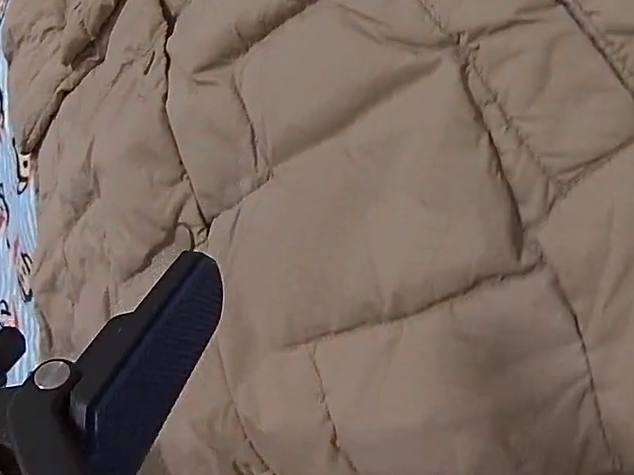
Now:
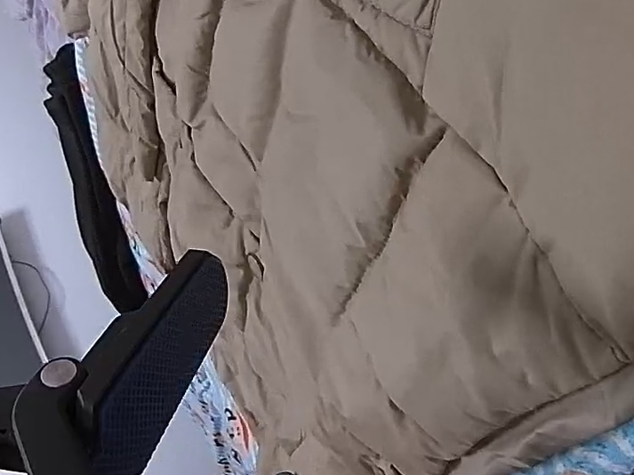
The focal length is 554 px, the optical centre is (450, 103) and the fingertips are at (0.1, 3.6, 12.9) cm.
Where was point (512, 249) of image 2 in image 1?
[568, 377]
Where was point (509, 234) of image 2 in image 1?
[570, 367]
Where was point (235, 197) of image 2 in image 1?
[202, 169]
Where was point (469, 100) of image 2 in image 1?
[591, 265]
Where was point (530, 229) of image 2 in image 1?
[592, 371]
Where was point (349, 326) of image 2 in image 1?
[307, 357]
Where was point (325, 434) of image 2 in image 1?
[211, 432]
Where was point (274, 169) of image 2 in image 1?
[297, 186]
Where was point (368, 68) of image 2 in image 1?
[493, 185]
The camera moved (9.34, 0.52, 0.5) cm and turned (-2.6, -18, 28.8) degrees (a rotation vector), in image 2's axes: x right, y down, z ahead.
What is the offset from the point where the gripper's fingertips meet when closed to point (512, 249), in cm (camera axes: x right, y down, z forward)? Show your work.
Same point in image 1: (568, 377)
Lens distortion: too large to triangulate
Estimated depth ≈ 12.1 cm
Right of the camera = (x - centre x) * depth / focal length = (512 - 450) * 12.1 / 554 = 1.4 cm
Down from the camera = (y - centre y) * depth / focal length = (249 - 103) * 12.1 / 554 = 3.2 cm
From the fingertips = (right, down, depth) - fingertips = (1.4, 3.2, 12.1) - (0.1, 3.6, 12.9) = (1.3, -0.4, -0.8) cm
Between the fingers? yes
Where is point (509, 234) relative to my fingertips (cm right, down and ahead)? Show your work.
Same point in image 1: (570, 367)
Lens distortion: too large to triangulate
Estimated depth ≈ 12.2 cm
Right of the camera = (x - centre x) * depth / focal length = (509 - 450) * 12.2 / 554 = 1.3 cm
Down from the camera = (y - centre y) * depth / focal length = (234 - 103) * 12.2 / 554 = 2.9 cm
From the fingertips = (right, down, depth) - fingertips = (1.3, 2.9, 12.2) - (0.1, 3.6, 12.9) = (1.2, -0.7, -0.7) cm
Between the fingers? yes
